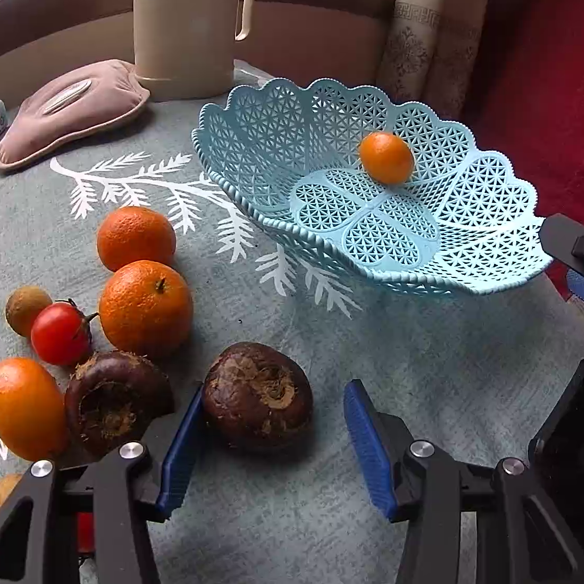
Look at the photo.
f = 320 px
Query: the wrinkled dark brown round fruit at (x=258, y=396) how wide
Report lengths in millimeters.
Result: The wrinkled dark brown round fruit at (x=258, y=396): about 38 mm.
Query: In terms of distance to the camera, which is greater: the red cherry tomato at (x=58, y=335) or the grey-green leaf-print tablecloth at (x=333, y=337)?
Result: the grey-green leaf-print tablecloth
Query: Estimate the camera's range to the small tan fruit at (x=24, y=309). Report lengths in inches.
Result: Looks like 4 in.
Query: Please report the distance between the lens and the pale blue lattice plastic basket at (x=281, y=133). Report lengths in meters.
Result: The depth is 0.21 m.
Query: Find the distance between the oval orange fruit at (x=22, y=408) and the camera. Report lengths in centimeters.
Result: Its depth is about 8 cm.
